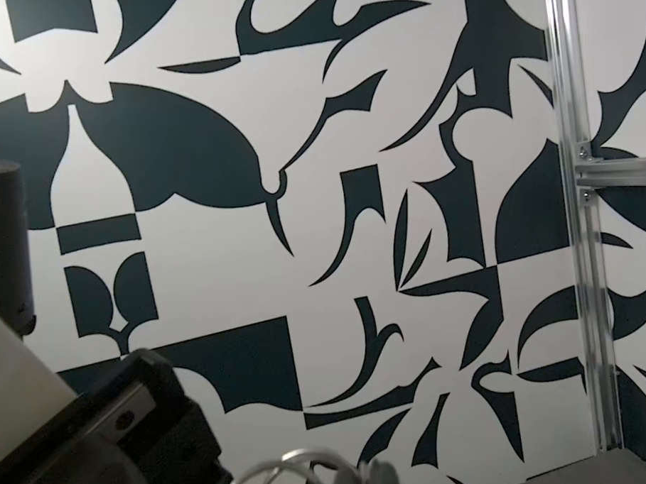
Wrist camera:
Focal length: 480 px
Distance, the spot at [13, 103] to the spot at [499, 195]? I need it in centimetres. 66.4 cm
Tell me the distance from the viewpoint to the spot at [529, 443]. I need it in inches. 29.9 in
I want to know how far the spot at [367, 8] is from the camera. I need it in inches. 25.8 in
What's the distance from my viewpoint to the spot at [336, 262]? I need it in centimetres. 69.0 cm
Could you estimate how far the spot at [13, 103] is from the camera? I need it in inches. 24.4 in
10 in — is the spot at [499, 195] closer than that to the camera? No
